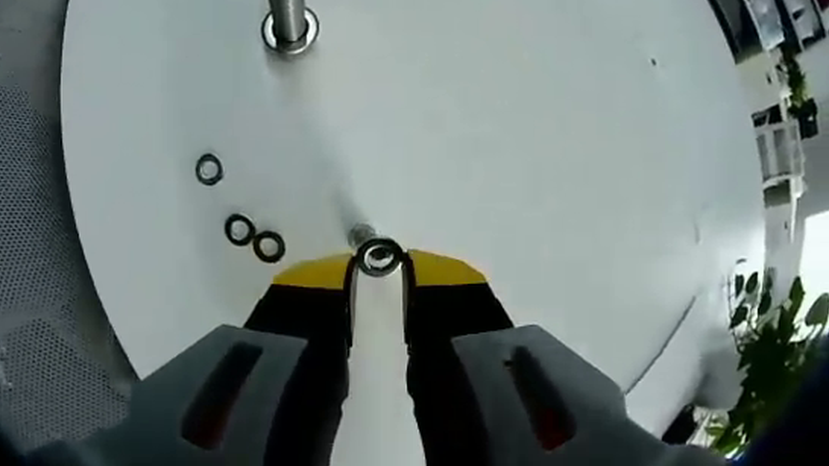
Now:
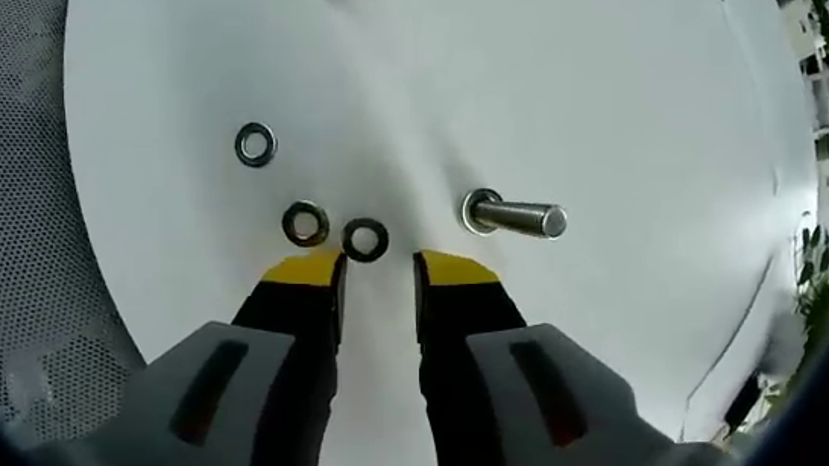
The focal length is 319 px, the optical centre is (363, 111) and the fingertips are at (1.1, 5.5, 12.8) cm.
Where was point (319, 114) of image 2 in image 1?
[257, 152]
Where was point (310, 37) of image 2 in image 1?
[254, 95]
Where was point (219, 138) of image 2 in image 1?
[181, 163]
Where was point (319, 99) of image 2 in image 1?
[257, 141]
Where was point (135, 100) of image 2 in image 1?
[118, 127]
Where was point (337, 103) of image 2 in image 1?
[270, 146]
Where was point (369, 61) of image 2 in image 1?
[297, 117]
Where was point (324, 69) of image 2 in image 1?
[263, 119]
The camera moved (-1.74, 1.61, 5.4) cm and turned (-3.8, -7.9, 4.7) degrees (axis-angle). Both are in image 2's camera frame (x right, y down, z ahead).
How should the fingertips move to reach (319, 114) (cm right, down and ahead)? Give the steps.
In image 1: (257, 152)
Lens distortion: too large to triangulate
Depth by eye ~ 14.2 cm
Right of the camera = (x - centre x) * depth / focal length = (319 - 363) * 14.2 / 319 = -2.0 cm
Down from the camera = (y - centre y) * depth / focal length = (114 - 111) * 14.2 / 319 = 0.1 cm
From the fingertips = (right, down, depth) - fingertips = (-2.0, 0.1, 14.2) - (1.1, 5.5, 12.8) = (-3.1, -5.4, 1.4) cm
If I closed now, would that point be between the fingertips? no
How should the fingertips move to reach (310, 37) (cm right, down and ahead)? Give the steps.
In image 1: (254, 95)
Lens distortion: small
Without the rotation = (254, 95) rotated by (3.8, 7.9, -4.7) degrees = (299, 82)
Disparity in y = 82 - 37 = 45 px
Pixels from centre = 82 - 111 = -29 px
Depth = (focal length * move down - pixels from centre * move ahead) / disparity = (319 * 1.61 - (-29) * 5.4) / 45 = (513.59 - (-156.6)) / 45 = 670.19 / 45 = 14.9 cm
Right of the camera = (x - centre x) * depth / focal length = (310 - 363) * 14.9 / 319 = -2.5 cm
Down from the camera = (y - centre y) * depth / focal length = (37 - 111) * 14.9 / 319 = -3.5 cm
From the fingertips = (right, down, depth) - fingertips = (-2.5, -3.5, 14.9) - (1.1, 5.5, 12.8) = (-3.6, -9.0, 2.1) cm
If I closed now, would that point be between the fingertips? no
